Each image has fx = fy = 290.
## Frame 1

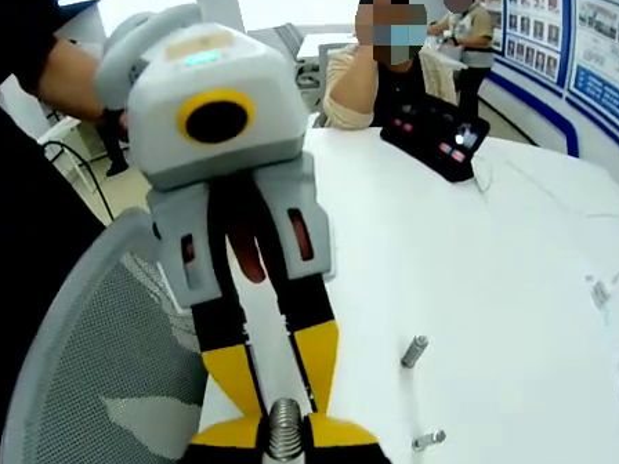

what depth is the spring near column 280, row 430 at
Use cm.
About 9.5 centimetres.
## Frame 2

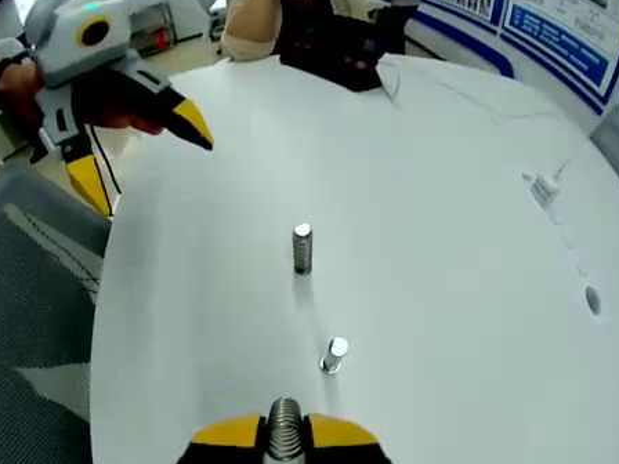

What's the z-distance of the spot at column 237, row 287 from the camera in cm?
About 24.7 centimetres.
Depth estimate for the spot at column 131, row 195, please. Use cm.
About 32.3 centimetres.
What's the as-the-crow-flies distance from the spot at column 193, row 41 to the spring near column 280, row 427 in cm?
About 465.6 centimetres.
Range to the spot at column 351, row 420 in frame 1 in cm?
About 23.2 centimetres.
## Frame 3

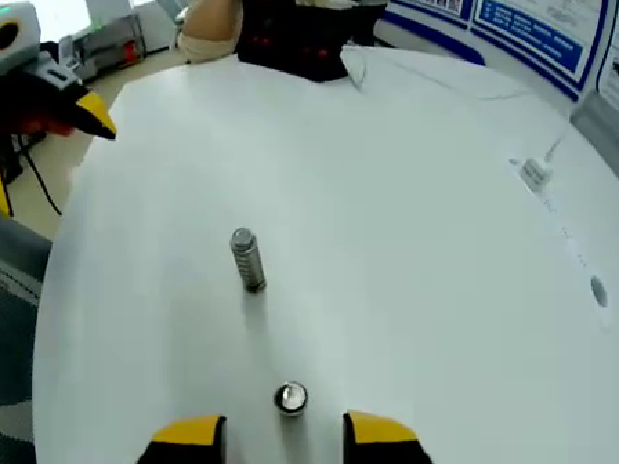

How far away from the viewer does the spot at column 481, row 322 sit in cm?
About 19.0 centimetres.
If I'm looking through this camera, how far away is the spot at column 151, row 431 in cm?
About 13.1 centimetres.
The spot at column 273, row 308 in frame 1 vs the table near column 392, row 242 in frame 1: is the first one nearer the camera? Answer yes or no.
Yes.
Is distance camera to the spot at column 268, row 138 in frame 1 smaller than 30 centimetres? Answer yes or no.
Yes.
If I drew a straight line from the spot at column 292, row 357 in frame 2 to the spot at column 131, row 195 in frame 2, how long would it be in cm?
About 28.6 centimetres.
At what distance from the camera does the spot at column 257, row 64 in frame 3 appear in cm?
About 48.9 centimetres.
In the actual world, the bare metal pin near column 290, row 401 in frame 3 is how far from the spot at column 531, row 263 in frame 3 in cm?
About 26.6 centimetres.
